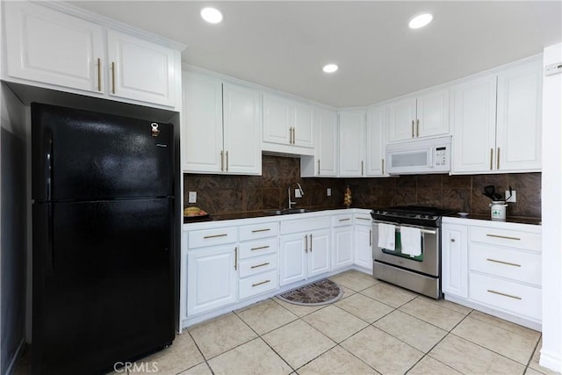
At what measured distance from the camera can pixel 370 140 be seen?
3523mm

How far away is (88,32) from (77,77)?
1.04ft

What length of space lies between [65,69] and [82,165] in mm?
648

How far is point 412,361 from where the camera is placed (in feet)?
5.60

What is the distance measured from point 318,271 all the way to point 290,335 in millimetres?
1118

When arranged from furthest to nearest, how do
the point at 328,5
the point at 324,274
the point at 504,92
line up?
the point at 324,274
the point at 504,92
the point at 328,5

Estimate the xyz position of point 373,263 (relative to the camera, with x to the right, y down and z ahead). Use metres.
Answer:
(1.21, 0.99, 3.19)

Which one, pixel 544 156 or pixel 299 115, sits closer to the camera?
pixel 544 156

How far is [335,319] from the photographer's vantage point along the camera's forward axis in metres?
2.25

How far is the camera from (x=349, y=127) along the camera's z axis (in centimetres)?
366

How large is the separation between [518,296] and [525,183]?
1.18 metres

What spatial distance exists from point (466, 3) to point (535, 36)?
86 centimetres

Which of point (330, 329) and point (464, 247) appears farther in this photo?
point (464, 247)

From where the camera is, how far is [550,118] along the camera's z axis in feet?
5.57

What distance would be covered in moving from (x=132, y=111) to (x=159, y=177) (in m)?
0.74

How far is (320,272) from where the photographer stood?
3.07 metres

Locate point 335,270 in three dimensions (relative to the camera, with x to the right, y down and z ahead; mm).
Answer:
(722, 1104, 3271)

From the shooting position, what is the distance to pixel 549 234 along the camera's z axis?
169 centimetres

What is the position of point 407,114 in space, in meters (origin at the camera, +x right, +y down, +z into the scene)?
(1.61, -0.93, 3.12)

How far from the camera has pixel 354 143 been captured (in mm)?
3641

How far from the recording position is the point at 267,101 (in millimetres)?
2896

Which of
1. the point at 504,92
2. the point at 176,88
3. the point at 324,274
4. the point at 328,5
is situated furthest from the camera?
the point at 324,274

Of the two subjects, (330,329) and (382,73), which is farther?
(382,73)
